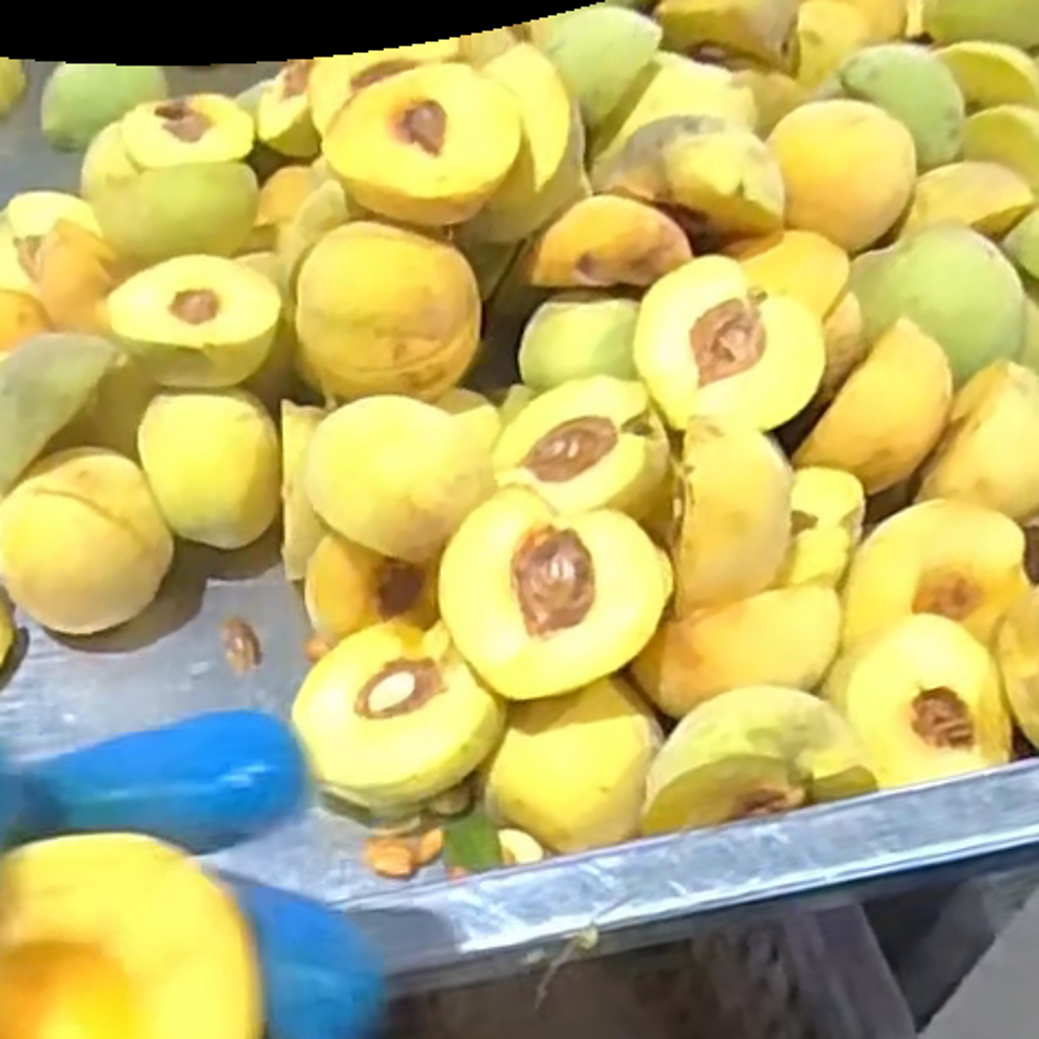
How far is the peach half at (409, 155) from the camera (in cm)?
43.2
